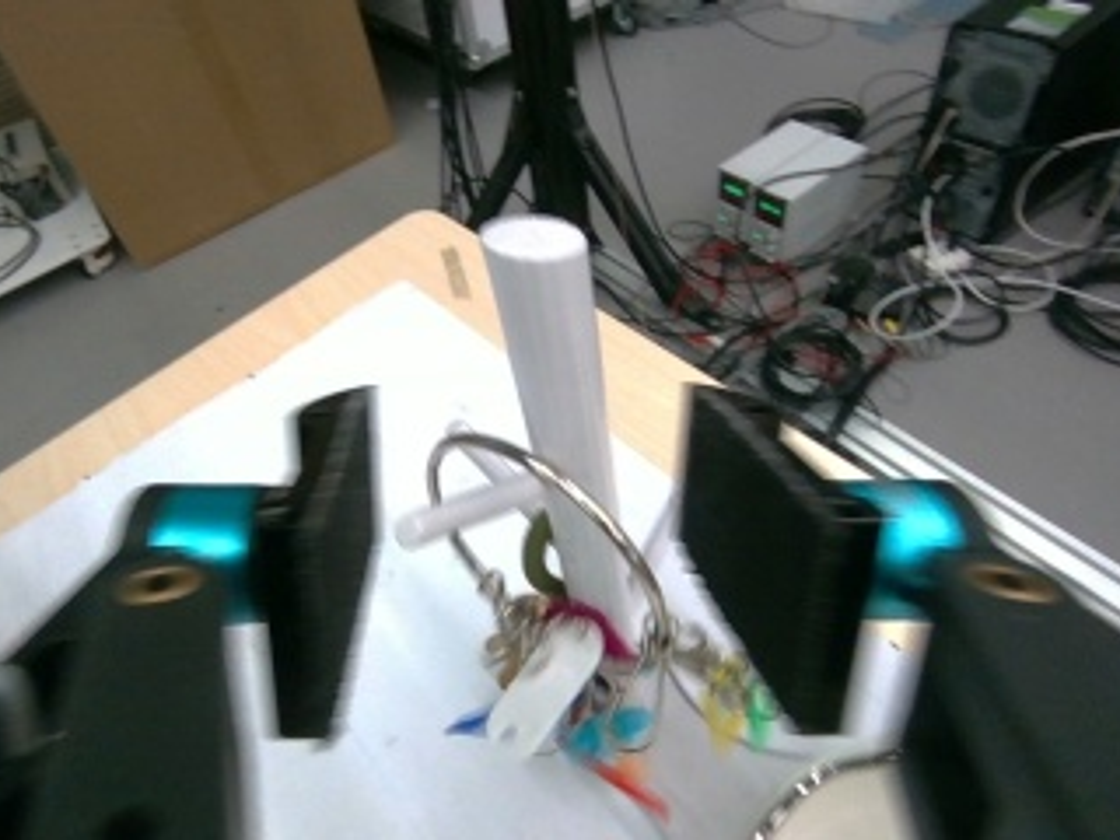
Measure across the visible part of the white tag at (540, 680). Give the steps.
True span ≈ 1.7 cm
Edges: (524, 669), (570, 701)
Apparent span = √((570 − 524)² + (701 − 669)²) = 56 px
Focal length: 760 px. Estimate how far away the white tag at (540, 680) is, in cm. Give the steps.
Distance = focal length × true span ÷ apparent span = 760 × 1.7 ÷ 56 = 23.1 cm
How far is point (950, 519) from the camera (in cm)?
7.7
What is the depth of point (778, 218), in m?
1.329
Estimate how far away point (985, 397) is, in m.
1.144
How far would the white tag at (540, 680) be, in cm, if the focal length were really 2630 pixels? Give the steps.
Distance = focal length × true span ÷ apparent span = 2630 × 1.7 ÷ 56 = 79.8 cm
